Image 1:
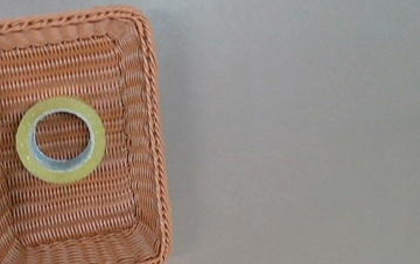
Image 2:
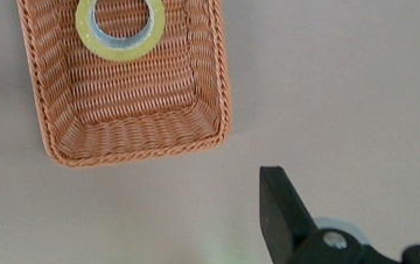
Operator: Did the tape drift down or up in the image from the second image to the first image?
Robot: Down
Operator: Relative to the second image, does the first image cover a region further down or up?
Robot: Up
